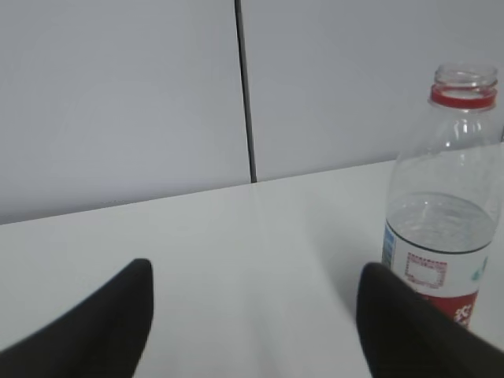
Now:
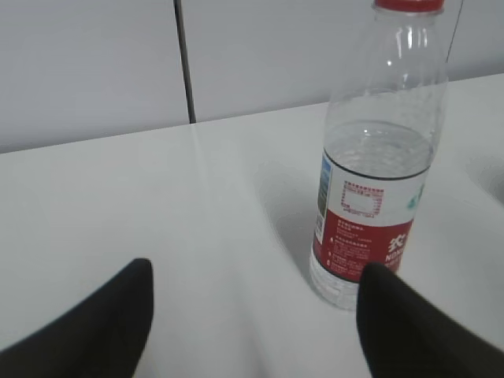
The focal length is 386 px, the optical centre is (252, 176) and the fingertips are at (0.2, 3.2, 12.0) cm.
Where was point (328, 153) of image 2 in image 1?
[391, 225]
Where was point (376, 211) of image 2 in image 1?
[439, 282]
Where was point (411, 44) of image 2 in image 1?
[466, 130]
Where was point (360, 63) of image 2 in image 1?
[419, 143]
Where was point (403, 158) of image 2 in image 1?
[465, 233]
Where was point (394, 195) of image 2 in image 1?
[457, 268]
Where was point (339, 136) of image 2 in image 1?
[402, 210]
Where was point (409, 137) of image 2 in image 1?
[471, 213]
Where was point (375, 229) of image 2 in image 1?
[439, 300]
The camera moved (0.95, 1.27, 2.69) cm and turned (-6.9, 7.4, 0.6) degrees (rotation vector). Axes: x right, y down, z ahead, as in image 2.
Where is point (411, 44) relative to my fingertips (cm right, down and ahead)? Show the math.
In image 1: (466, 130)
Lens distortion: small
Without the rotation = (466, 130) rotated by (6.9, -7.4, -0.6) degrees = (408, 84)
Disparity in y = 84 - 44 = 40 px
Pixels from centre = 84 - 176 = -92 px
Depth = (focal length · move down - pixels from centre · move ahead) / disparity = (386 · 1.27 - (-92) · 2.69) / 40 = (490.22 - (-247.48)) / 40 = 737.7 / 40 = 18.4 cm
Right of the camera = (x - centre x) · depth / focal length = (411 - 252) · 18.4 / 386 = 7.6 cm
Down from the camera = (y - centre y) · depth / focal length = (44 - 176) · 18.4 / 386 = -6.3 cm
Offset = (right, down, depth) - fingertips = (7.6, -6.3, 18.4) - (0.2, 3.2, 12.0) = (7.4, -9.5, 6.4) cm
Between the fingers? no
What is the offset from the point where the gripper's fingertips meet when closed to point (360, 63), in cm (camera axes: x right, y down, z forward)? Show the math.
In image 1: (419, 143)
Lens distortion: small
Without the rotation = (419, 143) rotated by (6.9, -7.4, -0.6) degrees = (364, 97)
Disparity in y = 97 - 63 = 34 px
Pixels from centre = 97 - 176 = -79 px
Depth = (focal length · move down - pixels from centre · move ahead) / disparity = (386 · 1.27 - (-79) · 2.69) / 34 = (490.22 - (-212.51)) / 34 = 702.73 / 34 = 20.7 cm
Right of the camera = (x - centre x) · depth / focal length = (360 - 252) · 20.7 / 386 = 5.8 cm
Down from the camera = (y - centre y) · depth / focal length = (63 - 176) · 20.7 / 386 = -6.1 cm
Offset = (right, down, depth) - fingertips = (5.8, -6.1, 20.7) - (0.2, 3.2, 12.0) = (5.6, -9.3, 8.7) cm
Between the fingers? no
